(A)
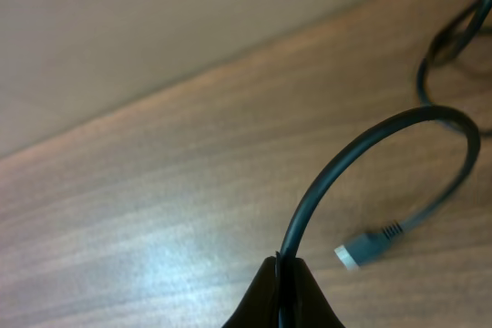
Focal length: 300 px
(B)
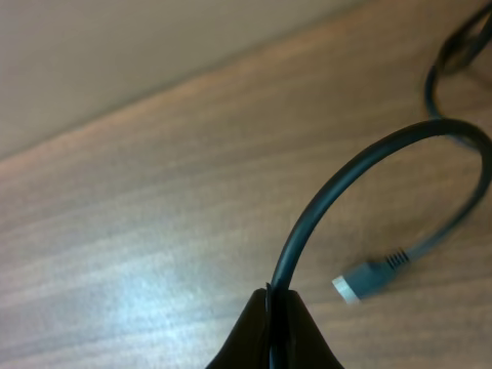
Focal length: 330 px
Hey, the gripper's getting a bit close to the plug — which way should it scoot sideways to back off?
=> left
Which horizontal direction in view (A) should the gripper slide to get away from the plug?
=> left
